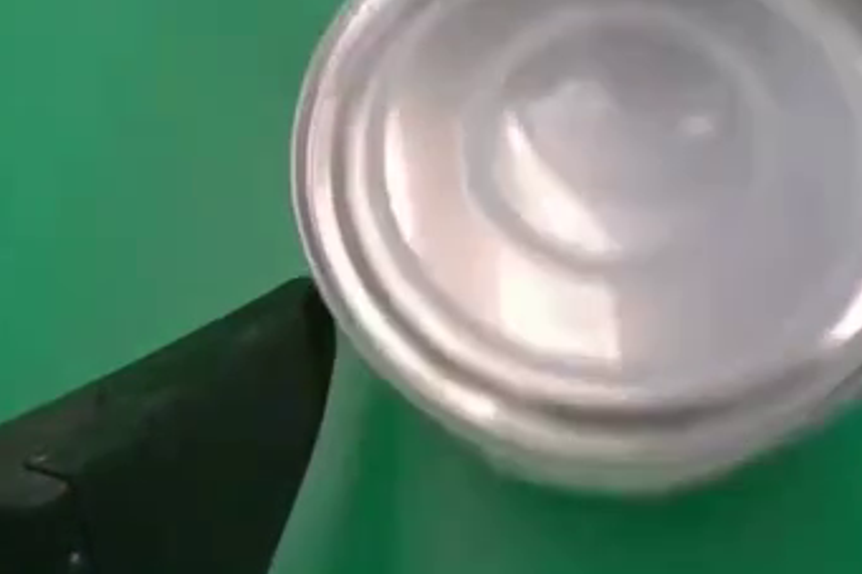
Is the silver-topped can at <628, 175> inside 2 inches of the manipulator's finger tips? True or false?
True
